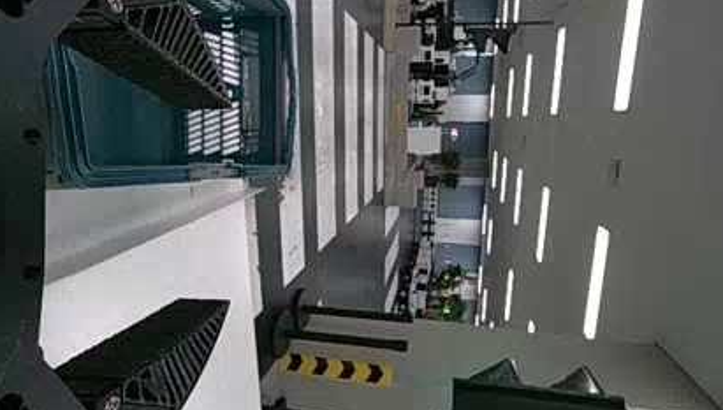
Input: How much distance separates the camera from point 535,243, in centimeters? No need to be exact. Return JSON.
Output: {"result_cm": 659}
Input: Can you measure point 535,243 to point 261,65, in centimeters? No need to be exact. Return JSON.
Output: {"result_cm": 693}
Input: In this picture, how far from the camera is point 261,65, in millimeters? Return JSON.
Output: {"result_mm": 466}
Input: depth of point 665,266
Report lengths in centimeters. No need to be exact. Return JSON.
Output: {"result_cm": 275}
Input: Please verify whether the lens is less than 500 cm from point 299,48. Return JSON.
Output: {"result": true}
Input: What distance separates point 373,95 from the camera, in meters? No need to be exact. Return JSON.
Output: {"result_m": 5.43}
